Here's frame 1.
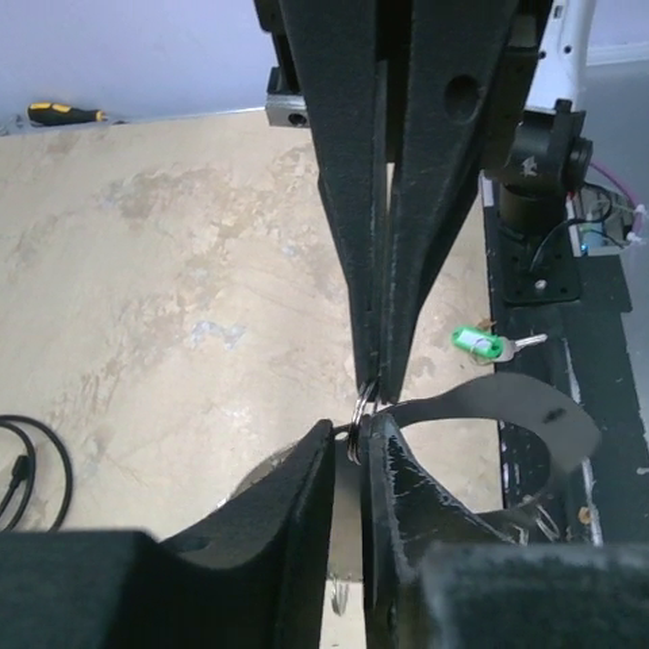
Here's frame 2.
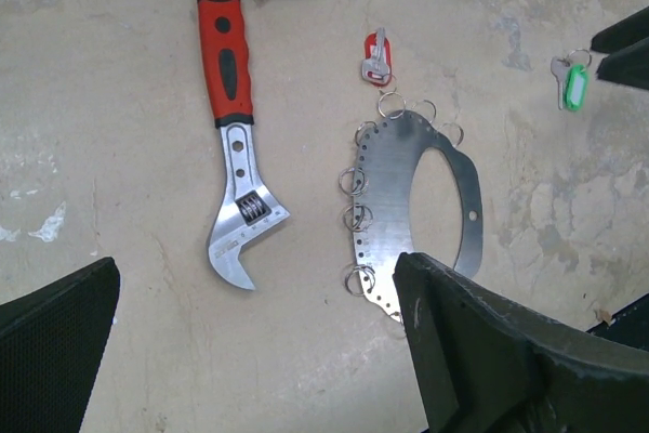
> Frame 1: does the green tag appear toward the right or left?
Right
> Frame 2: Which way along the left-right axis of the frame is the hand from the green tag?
Left
